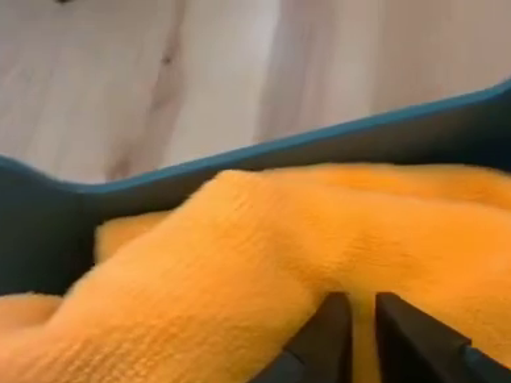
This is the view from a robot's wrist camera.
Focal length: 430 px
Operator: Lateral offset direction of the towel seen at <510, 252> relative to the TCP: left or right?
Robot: right
